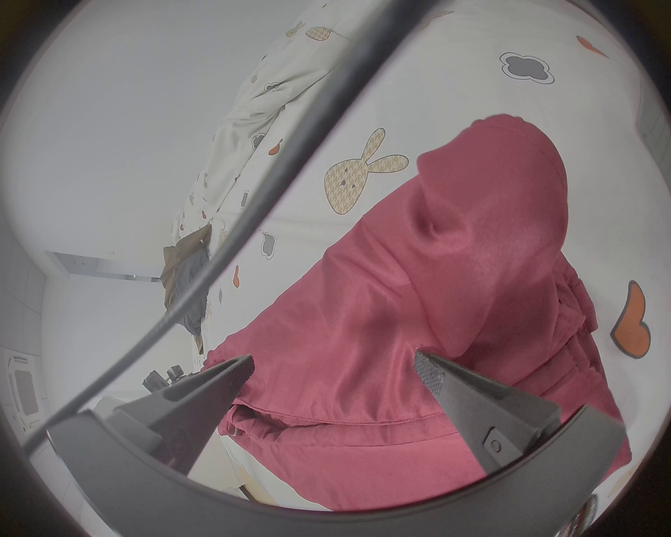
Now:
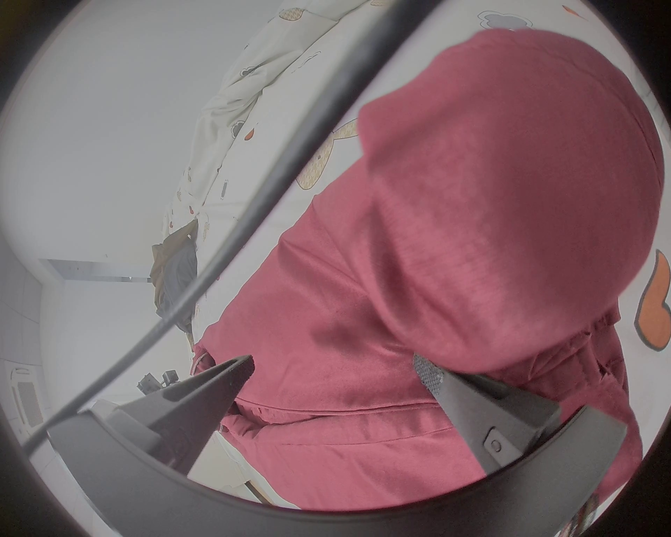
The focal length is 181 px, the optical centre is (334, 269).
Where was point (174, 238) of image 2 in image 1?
[186, 242]
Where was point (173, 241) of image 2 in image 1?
[186, 244]
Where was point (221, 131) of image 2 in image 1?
[242, 141]
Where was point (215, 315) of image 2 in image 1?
[231, 321]
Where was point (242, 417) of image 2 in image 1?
[259, 421]
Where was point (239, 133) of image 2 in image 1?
[260, 145]
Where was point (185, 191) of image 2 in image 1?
[198, 195]
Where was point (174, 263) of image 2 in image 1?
[187, 266]
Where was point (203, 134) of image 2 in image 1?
[223, 142]
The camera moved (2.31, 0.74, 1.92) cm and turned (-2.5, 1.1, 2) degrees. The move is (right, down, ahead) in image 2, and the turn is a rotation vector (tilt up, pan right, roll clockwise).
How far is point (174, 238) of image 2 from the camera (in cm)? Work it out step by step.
Same point in image 1: (186, 242)
Lens distortion: too large to triangulate
Depth by eye ≈ 53.7 cm
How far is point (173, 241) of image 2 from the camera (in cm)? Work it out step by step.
Same point in image 1: (186, 244)
Lens distortion: too large to triangulate
Depth by eye ≈ 52.8 cm
